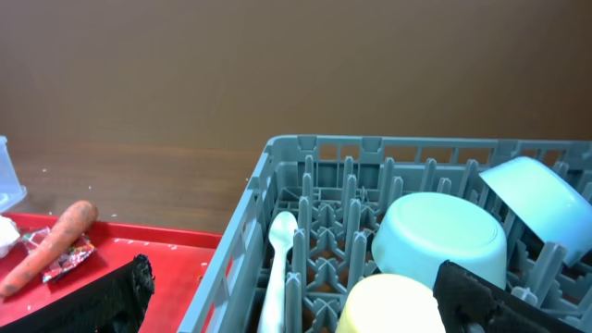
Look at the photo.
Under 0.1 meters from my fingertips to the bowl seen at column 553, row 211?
no
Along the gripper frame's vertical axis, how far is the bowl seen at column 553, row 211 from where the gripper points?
down: 0.076 meters
